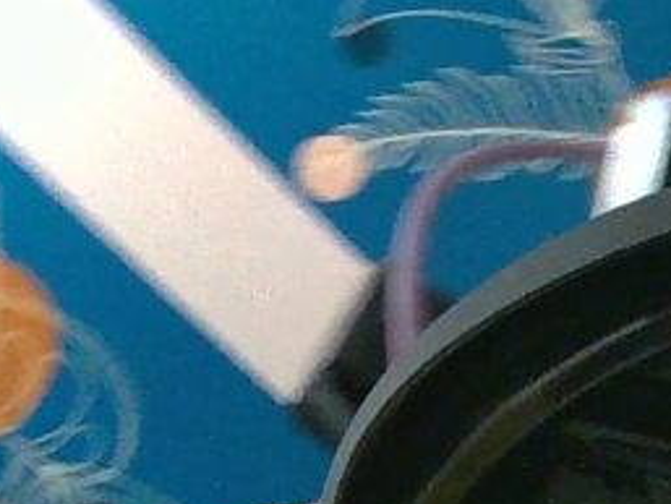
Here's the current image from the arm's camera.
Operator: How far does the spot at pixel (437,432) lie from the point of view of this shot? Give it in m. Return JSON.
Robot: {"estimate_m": 0.083}
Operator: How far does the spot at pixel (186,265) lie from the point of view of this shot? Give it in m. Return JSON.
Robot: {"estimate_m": 0.783}
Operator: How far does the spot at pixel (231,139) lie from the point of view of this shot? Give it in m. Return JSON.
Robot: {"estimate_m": 0.755}
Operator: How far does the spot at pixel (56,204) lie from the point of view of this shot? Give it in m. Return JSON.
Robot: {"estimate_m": 0.772}
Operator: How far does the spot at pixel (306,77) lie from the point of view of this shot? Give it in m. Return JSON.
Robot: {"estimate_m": 0.741}
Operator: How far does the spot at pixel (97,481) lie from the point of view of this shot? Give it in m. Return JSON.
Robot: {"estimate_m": 0.837}
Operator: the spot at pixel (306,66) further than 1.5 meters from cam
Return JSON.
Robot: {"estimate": false}
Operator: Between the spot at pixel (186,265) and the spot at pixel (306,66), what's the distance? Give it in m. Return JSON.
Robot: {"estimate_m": 0.176}
